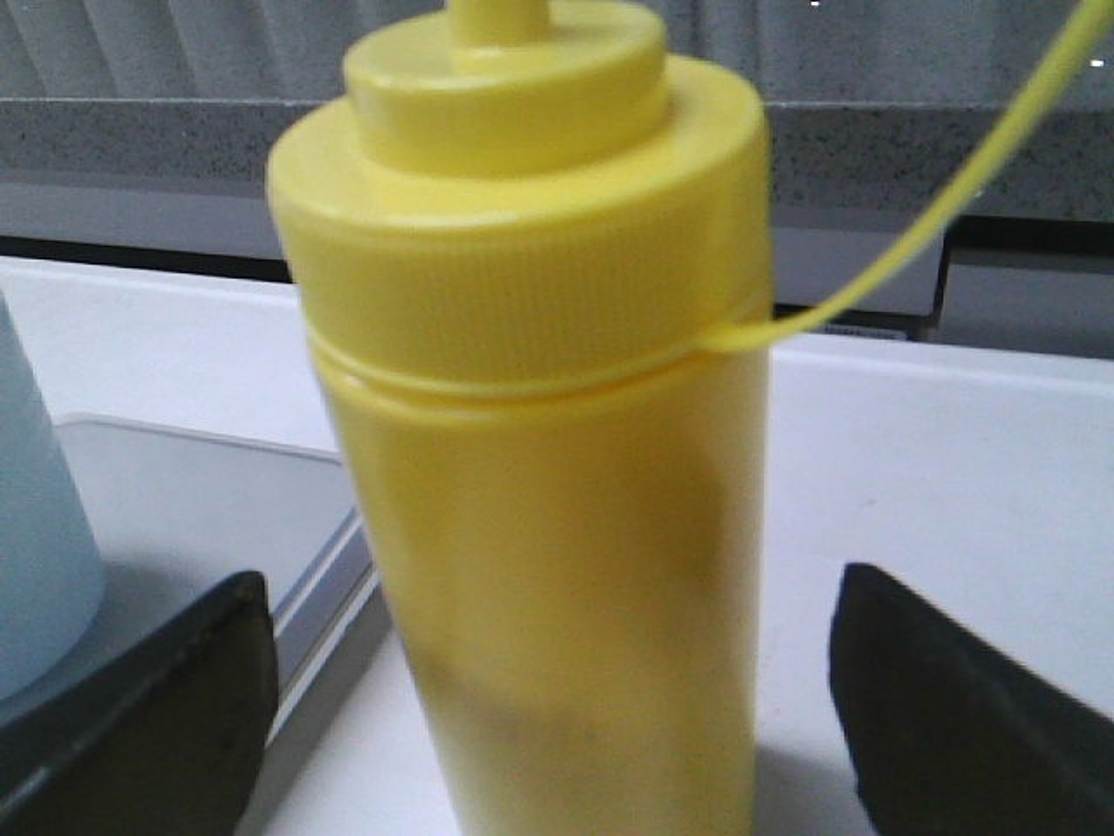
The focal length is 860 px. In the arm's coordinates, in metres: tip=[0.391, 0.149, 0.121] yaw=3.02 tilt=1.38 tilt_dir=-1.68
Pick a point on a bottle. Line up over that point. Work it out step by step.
Bottle: pixel (542, 438)
Where the gripper would land: (573, 633)
Gap right in the picture ~ 0.000 m
Gap up in the picture ~ -0.002 m
Picture right, in the arm's axes = (cos(yaw), sin(yaw)) = (cos(3.02), sin(3.02)) = (-0.993, 0.121)
Picture up, in the arm's axes = (-sin(yaw), cos(yaw)) = (-0.121, -0.993)
Move = gap right * picture right + gap up * picture up = 0.000 * (-0.993, 0.121) + (-0.002) * (-0.121, -0.993) = (0.000, 0.002) m
Target = tip + move = (0.391, 0.149) + (0.000, 0.002) = (0.391, 0.151) m
Distance to move = sqrt(0.000**2 + 0.002**2) = 0.002 m
Lined up before moving (within 0.02 m)? 0.002 < 0.02, so yes
